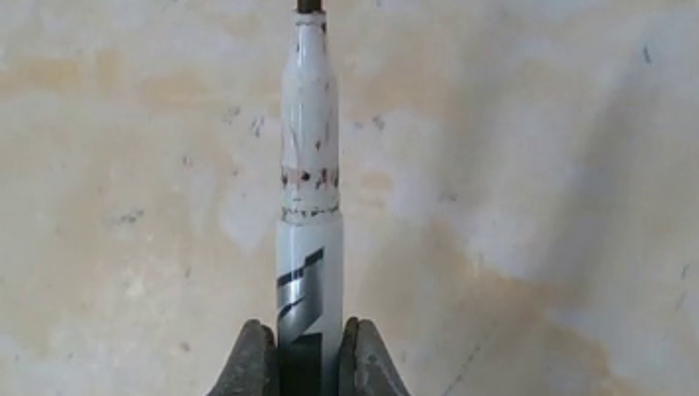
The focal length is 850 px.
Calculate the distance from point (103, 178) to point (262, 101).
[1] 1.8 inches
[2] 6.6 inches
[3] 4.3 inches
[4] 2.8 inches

[1] 1.8 inches

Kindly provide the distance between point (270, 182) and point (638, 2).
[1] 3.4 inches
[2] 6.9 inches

[1] 3.4 inches

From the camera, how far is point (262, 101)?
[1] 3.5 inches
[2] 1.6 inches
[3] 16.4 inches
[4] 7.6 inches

[4] 7.6 inches

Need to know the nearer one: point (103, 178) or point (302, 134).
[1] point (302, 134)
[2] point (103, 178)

[1] point (302, 134)

